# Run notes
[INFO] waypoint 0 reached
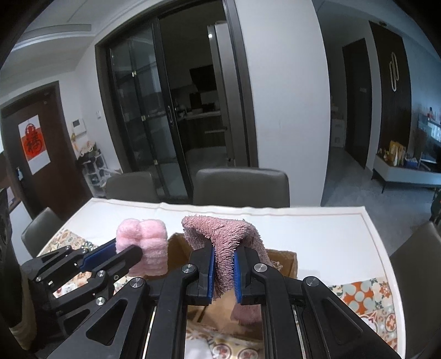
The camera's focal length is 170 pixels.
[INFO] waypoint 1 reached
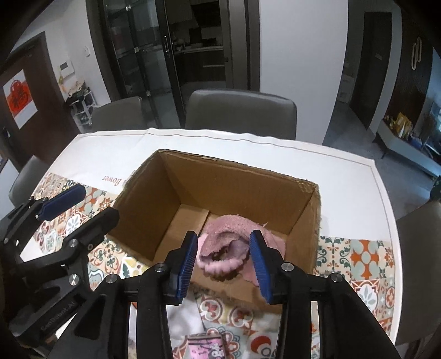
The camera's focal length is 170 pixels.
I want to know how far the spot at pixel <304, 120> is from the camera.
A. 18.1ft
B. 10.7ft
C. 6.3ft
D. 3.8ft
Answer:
D. 3.8ft
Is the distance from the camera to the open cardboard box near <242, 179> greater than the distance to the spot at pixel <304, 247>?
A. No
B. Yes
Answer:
B. Yes
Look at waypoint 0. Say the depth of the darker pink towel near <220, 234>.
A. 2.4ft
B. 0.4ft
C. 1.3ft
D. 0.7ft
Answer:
B. 0.4ft
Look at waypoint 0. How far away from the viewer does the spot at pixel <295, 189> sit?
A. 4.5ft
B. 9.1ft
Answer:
A. 4.5ft
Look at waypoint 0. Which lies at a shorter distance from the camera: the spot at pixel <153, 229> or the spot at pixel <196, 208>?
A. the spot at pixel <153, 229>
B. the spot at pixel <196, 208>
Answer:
A. the spot at pixel <153, 229>
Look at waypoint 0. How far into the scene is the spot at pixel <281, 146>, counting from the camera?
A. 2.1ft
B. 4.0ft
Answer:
B. 4.0ft
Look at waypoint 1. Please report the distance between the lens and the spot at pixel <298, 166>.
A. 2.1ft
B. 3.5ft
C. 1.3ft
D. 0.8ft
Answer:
C. 1.3ft
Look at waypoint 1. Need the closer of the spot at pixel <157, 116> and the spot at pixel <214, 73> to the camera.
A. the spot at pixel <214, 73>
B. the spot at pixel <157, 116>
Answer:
B. the spot at pixel <157, 116>
